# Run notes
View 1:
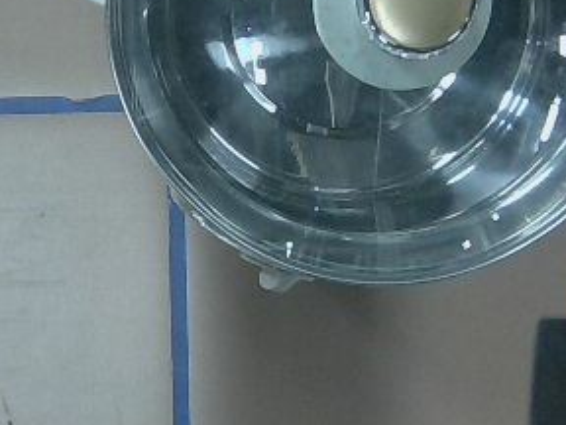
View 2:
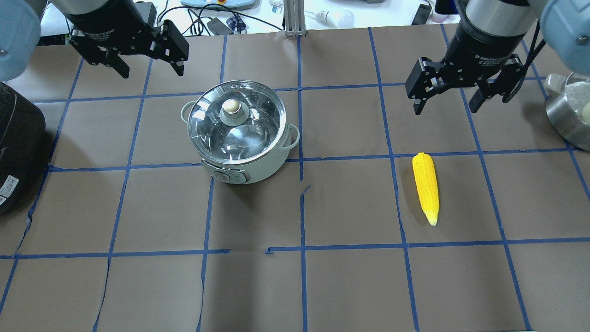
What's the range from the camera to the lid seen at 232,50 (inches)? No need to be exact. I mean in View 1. 18
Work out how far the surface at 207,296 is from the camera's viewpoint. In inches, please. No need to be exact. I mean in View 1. 21
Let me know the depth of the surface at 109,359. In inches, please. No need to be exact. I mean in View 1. 21
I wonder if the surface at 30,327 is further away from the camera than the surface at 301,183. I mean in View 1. Yes.
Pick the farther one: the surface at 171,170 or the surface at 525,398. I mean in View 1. surface at 525,398
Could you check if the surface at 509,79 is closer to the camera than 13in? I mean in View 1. No.
